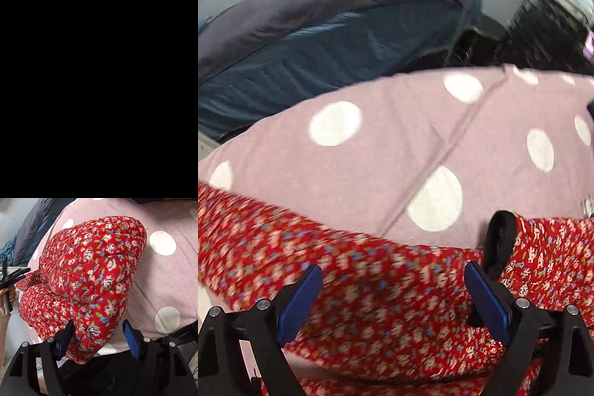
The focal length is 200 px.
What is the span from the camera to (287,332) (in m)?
0.06

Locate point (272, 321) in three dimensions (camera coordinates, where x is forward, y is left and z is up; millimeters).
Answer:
(62, 55, -54)

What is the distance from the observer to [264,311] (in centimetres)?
6.4

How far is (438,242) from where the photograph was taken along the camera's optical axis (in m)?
0.21

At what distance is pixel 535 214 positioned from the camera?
0.706 feet

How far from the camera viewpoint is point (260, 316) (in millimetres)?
60

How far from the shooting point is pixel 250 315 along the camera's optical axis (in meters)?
0.06

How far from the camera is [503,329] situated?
0.207ft

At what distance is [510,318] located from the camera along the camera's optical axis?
65mm

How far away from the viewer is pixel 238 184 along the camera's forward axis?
199 millimetres

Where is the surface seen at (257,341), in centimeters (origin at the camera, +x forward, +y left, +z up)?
(4.5, 5.3, -5.3)

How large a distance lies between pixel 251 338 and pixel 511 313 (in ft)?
0.36

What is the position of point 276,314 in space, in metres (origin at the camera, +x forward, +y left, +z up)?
(0.065, 0.054, -0.052)

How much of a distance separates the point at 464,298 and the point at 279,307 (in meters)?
0.17
